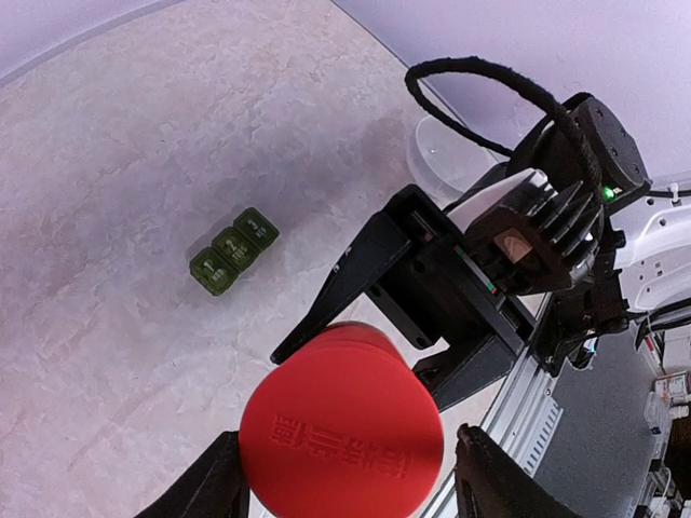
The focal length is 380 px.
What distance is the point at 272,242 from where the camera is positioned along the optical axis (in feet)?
1.18

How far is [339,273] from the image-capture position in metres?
0.16

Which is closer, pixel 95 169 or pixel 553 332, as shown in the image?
pixel 95 169

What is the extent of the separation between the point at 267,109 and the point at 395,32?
1.181 feet

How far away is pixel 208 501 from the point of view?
6.6 cm

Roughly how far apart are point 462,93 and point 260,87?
14.77 inches

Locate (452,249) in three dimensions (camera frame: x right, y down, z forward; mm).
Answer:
(47, -4, 166)

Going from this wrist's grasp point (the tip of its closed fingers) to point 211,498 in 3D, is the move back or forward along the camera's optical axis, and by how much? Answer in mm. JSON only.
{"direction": "back", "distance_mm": 27}

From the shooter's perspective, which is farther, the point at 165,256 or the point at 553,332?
the point at 553,332

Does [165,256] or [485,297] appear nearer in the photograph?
[485,297]

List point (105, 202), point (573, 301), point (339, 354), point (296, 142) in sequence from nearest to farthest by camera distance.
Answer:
point (339, 354) → point (105, 202) → point (296, 142) → point (573, 301)

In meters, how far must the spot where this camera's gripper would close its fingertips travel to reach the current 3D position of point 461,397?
0.08

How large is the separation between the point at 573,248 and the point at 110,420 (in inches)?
13.85

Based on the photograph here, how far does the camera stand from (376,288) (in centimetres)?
19.0

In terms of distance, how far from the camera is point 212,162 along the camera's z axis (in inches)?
15.18

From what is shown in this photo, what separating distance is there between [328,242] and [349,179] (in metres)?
0.09

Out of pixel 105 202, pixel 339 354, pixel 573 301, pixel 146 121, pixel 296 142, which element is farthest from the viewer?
pixel 573 301

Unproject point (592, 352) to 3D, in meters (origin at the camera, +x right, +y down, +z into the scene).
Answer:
(0.412, 0.156, 0.537)

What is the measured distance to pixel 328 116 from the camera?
47.3 cm

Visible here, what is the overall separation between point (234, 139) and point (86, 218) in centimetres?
18.4

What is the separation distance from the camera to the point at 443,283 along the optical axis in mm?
167

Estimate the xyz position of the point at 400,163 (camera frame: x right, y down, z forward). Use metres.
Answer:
(0.071, -0.128, 0.494)

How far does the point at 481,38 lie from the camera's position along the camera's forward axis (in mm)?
539

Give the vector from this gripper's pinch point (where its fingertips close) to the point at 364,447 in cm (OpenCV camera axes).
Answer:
(0.3, -0.8, -1.4)

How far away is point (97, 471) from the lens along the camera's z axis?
0.25 meters

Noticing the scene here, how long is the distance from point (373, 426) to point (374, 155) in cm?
43.6

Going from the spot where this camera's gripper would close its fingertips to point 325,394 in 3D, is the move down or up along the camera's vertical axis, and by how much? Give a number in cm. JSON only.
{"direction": "up", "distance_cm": 2.1}
